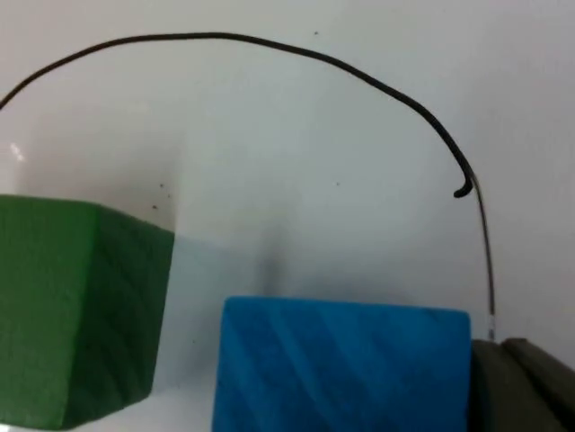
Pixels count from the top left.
camera distance: the surface at <263, 155> less than the surface at <414, 398>?
a. No
b. Yes
Answer: a
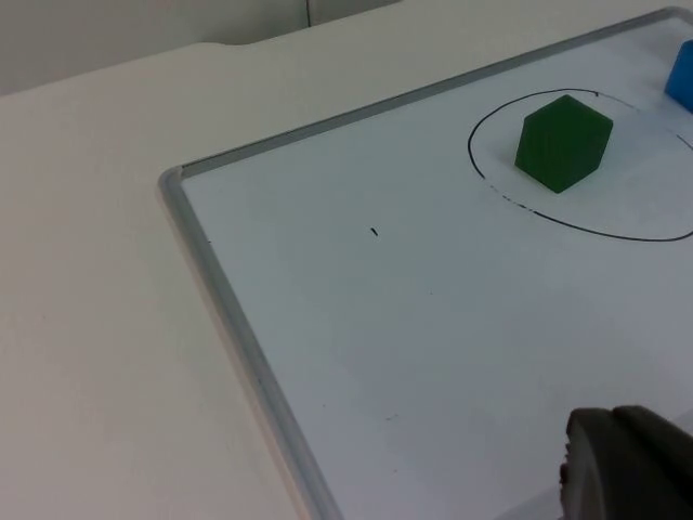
camera distance: the surface at <504, 200> less than the surface at <517, 64>?
a. No
b. Yes
Answer: b
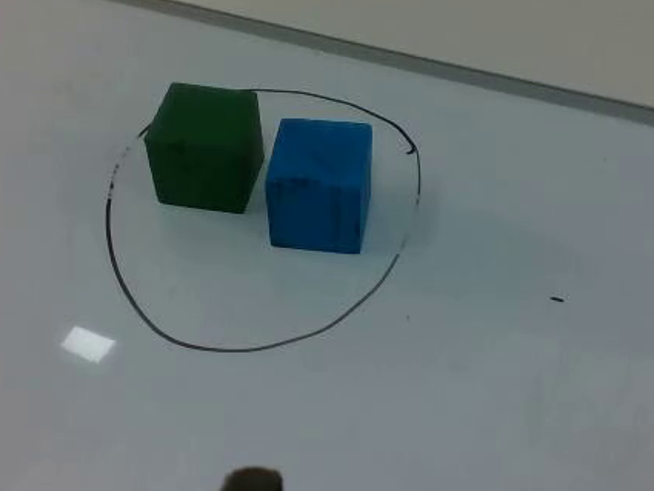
camera distance: the surface at <633, 51> less than the surface at <648, 342>?
a. No
b. Yes
Answer: a
